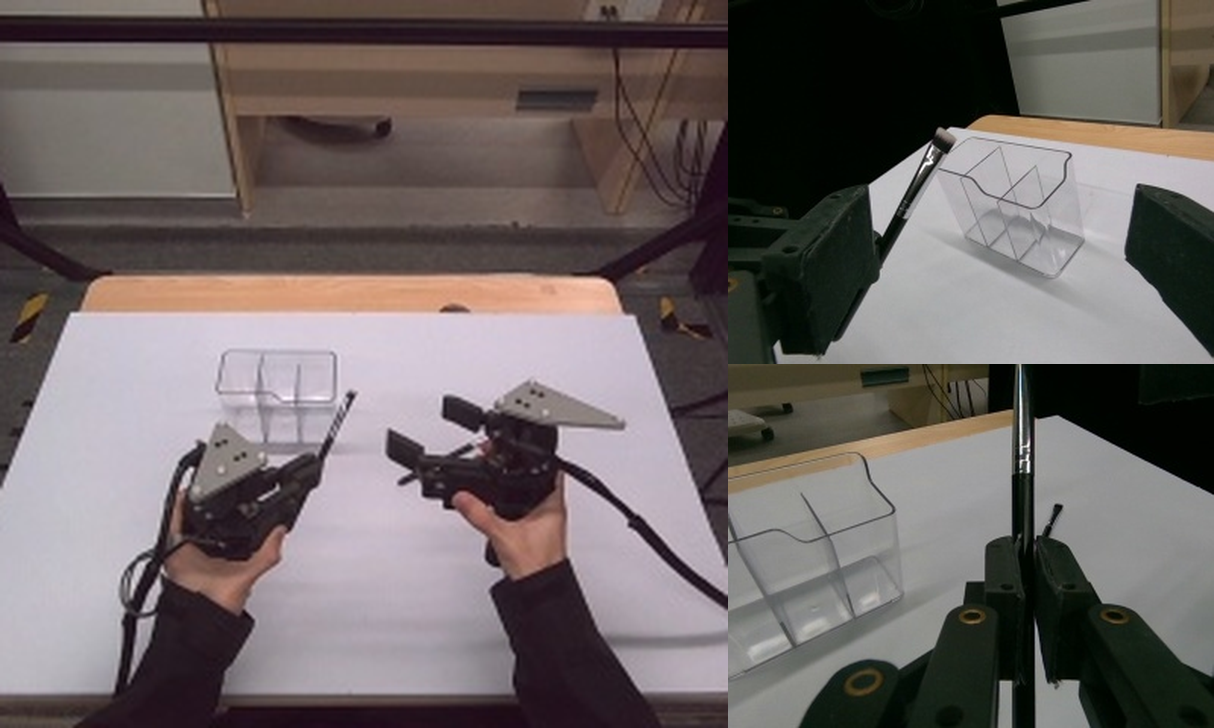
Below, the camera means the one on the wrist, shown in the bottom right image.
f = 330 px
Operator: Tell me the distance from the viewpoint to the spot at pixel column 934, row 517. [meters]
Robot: 0.349
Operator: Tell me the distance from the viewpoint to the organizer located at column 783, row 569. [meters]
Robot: 0.189
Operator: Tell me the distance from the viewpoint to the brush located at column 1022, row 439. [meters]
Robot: 0.093
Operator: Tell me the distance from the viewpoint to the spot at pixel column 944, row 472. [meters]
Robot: 0.416
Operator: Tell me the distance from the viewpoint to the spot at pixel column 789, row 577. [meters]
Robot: 0.195
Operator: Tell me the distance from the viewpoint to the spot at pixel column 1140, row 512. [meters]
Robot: 0.382
